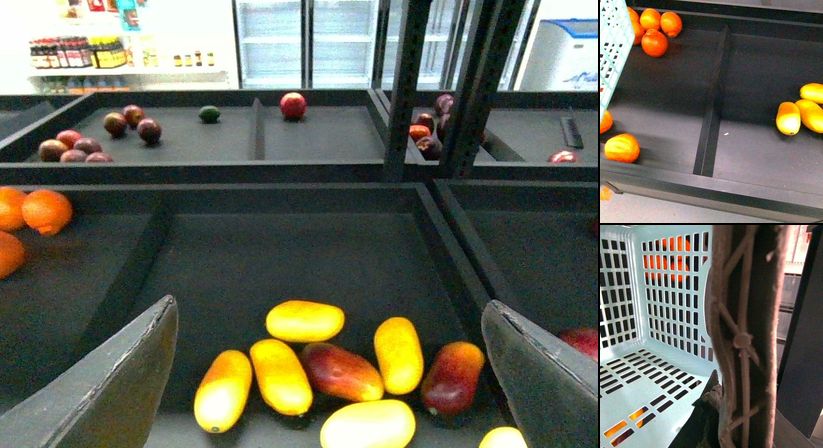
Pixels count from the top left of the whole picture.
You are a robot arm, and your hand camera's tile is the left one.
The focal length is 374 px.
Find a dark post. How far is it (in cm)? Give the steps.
Pixel: (411, 84)
Edge pixels: (392, 88), (415, 92)
Apparent size = √((415 - 392)² + (92 - 88)²) = 23 px
Actual size ≈ 5.1 cm
Depth = focal length · actual size / apparent size = 374 · 5.1 / 23 = 82.9 cm
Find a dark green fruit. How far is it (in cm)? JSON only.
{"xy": [210, 114], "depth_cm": 146.9}
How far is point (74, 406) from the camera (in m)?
0.062
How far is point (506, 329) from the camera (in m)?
0.090
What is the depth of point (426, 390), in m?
0.486
